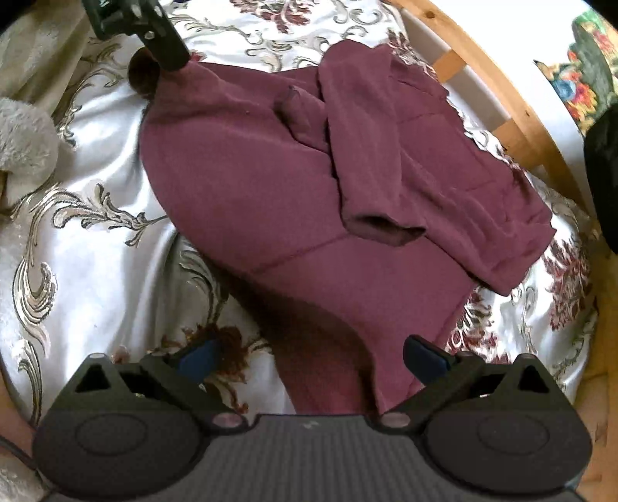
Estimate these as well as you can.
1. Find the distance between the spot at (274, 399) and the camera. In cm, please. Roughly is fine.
About 14 centimeters.
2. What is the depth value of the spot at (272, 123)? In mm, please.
About 238 millimeters.
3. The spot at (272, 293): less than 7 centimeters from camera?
No.
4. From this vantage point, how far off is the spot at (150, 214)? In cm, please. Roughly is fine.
About 16 centimeters.
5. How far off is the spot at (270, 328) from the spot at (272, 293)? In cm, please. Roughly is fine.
About 2 centimeters.
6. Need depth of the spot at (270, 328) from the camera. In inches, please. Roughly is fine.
About 6 inches.
